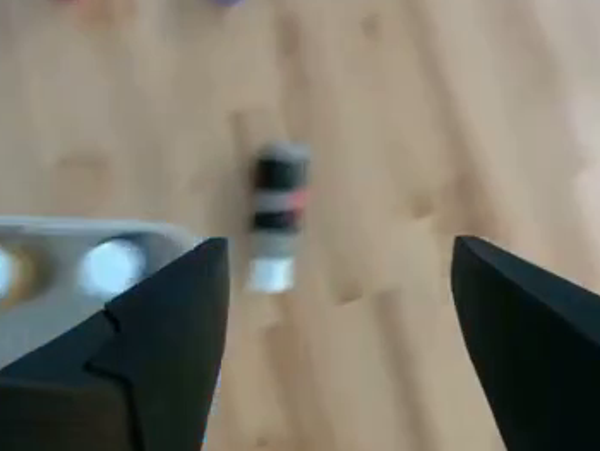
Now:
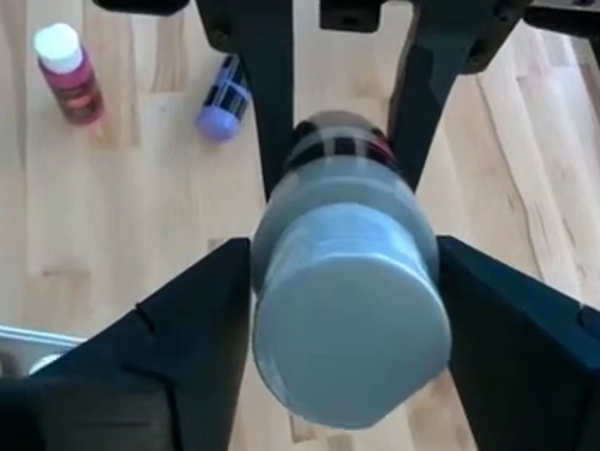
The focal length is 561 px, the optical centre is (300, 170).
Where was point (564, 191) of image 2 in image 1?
[587, 34]
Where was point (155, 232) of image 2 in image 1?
[171, 110]
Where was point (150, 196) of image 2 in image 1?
[159, 71]
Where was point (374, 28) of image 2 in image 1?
moved
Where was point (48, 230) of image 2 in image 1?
[55, 118]
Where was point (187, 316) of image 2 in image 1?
on the gripper
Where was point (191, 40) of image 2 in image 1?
out of view
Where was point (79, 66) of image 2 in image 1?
out of view
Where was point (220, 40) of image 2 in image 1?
moved
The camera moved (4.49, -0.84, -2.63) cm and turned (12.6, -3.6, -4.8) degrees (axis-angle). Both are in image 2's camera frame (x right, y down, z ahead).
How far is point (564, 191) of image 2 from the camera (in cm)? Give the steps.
Match in image 1: (587, 34)
Lens distortion: small
Corrected for the turn = (587, 34) rotated by (-12.6, 3.6, 4.8) degrees = (631, 183)
Shift in x = 631 - 564 = 67 px
Pixels from centre = 631 - 300 = 331 px
Depth = (focal length · move right - pixels from centre · move ahead) / shift = (561 · 4.49 - 331 · (-2.63)) / 67 = (2518.89 - (-870.53)) / 67 = 3389.42 / 67 = 50.6 cm
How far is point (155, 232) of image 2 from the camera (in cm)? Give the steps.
Match in image 1: (171, 110)
Lens distortion: small
Corrected for the turn = (171, 110) rotated by (-12.6, 3.6, 4.8) degrees = (208, 225)
Shift in x = 208 - 155 = 53 px
Pixels from centre = 208 - 300 = -92 px
Depth = (focal length · move right - pixels from centre · move ahead) / shift = (561 · 4.49 - (-92) · (-2.63)) / 53 = (2518.89 - 241.96) / 53 = 2276.93 / 53 = 43.0 cm
